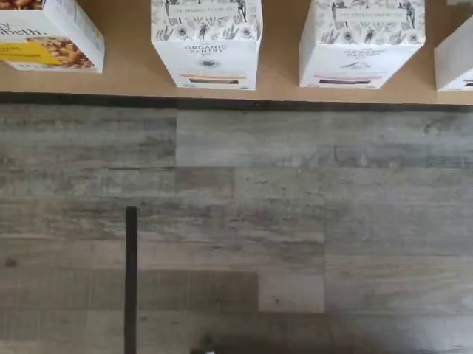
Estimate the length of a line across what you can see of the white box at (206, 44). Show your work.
Real size ≈ 12.2 cm
Edge pixels: (153, 44), (259, 44)
Size in pixels = 259 - 153 = 106 px
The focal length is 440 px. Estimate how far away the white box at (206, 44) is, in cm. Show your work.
Distance from the camera = focal length × real size / size in pixels = 440 × 12.2 / 106 = 50.6 cm
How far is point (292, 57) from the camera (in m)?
0.683
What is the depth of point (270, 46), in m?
0.685
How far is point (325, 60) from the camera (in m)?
0.546
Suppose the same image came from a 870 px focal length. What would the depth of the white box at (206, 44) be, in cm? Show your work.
Distance from the camera = focal length × real size / size in pixels = 870 × 12.2 / 106 = 100.1 cm
